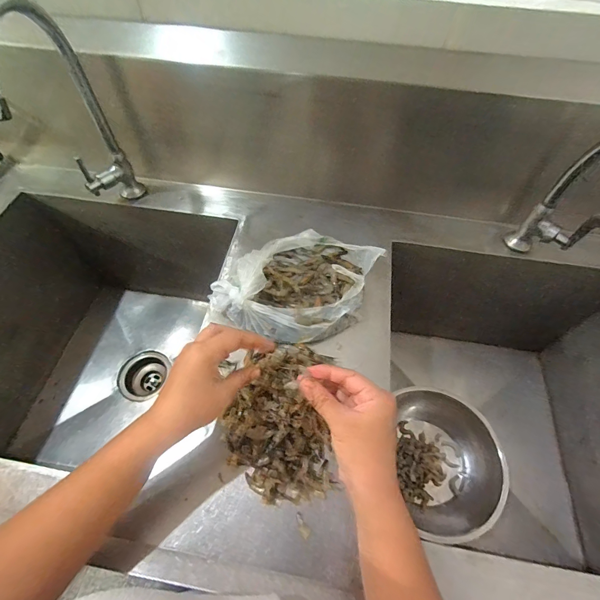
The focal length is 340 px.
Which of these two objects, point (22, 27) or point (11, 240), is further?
point (11, 240)

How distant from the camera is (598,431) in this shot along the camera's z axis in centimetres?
59.4

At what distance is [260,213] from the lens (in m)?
0.586

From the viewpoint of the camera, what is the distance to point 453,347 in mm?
780

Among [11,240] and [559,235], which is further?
[11,240]

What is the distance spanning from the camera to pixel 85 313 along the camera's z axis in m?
0.772

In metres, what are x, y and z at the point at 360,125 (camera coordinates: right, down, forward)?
(0.111, -0.319, 0.614)

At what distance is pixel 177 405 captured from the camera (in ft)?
0.948

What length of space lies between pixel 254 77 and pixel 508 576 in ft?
2.319

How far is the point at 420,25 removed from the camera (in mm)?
410

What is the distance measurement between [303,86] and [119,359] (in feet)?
2.197

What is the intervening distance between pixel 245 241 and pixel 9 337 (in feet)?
1.582

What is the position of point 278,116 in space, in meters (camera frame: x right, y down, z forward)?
(-0.038, -0.319, 0.584)

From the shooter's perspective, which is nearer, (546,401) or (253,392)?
(253,392)

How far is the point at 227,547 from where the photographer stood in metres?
0.333

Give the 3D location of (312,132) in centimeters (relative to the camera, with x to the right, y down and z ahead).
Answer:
(2.3, -30.8, 61.8)

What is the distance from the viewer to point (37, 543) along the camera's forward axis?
10.09 inches

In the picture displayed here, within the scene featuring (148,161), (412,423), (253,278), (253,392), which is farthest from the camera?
(412,423)

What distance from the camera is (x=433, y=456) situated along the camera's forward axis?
0.646 metres

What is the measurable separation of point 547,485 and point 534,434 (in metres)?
0.091

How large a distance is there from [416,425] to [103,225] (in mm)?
745

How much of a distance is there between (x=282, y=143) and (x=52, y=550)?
0.621 m

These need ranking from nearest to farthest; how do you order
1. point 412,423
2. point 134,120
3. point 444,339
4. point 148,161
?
1. point 134,120
2. point 148,161
3. point 412,423
4. point 444,339
